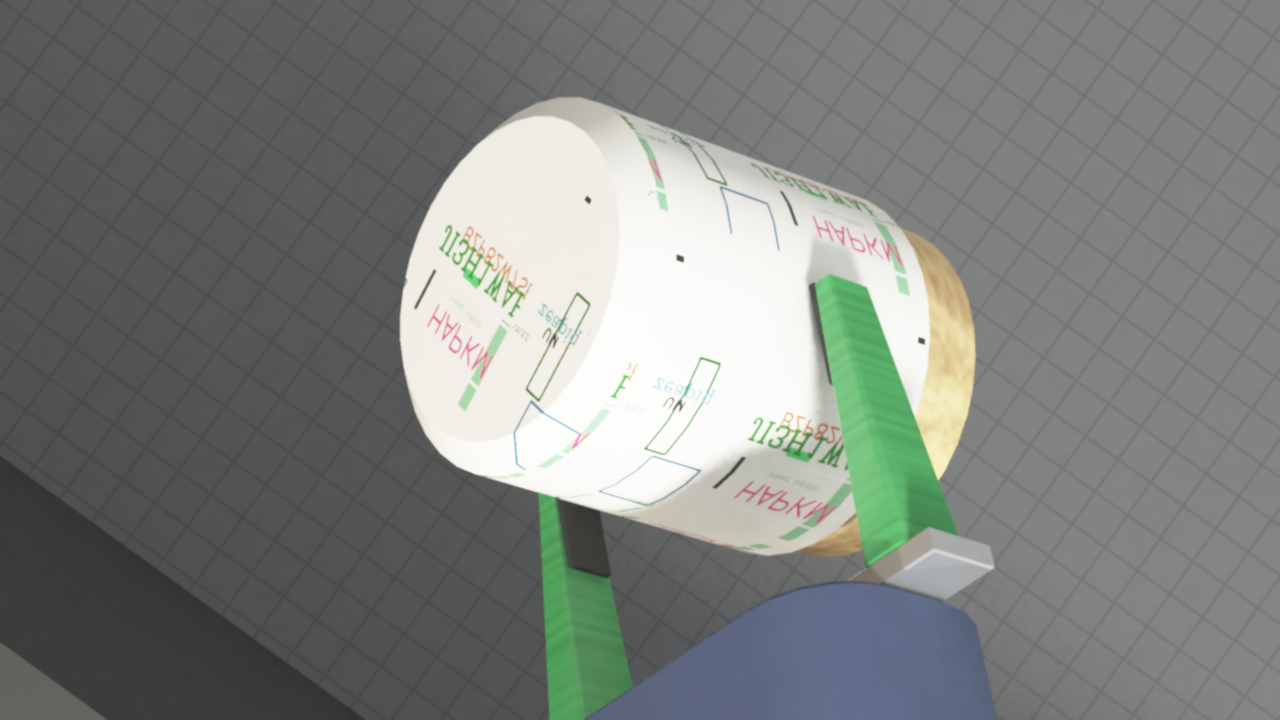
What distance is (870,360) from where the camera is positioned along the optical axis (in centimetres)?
99.9

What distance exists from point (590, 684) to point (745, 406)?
0.08m

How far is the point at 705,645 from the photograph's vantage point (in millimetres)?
973

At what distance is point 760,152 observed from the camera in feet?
6.46

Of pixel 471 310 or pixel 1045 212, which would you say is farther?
pixel 1045 212

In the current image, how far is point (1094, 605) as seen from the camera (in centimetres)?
195.5

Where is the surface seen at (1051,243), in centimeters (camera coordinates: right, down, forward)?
(17.2, -4.9, 196.6)

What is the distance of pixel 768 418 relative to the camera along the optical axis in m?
1.01

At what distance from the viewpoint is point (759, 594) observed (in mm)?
1955

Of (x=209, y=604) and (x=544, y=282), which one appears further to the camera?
(x=209, y=604)

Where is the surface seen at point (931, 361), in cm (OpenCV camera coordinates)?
(6.5, 0.0, 104.5)

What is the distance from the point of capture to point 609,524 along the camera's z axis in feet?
6.42

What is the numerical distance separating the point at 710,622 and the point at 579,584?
0.91m

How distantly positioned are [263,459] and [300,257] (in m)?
0.09

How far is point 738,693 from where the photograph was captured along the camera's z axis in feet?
3.15

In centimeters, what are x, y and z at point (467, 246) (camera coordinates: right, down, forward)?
(-3.8, -2.5, 102.8)

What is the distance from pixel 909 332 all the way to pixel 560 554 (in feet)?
0.31

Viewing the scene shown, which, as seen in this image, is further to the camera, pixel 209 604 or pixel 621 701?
pixel 209 604

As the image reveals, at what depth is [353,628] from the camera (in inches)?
76.94

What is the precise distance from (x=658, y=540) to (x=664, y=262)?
973mm

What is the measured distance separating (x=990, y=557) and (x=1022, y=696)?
0.99 m
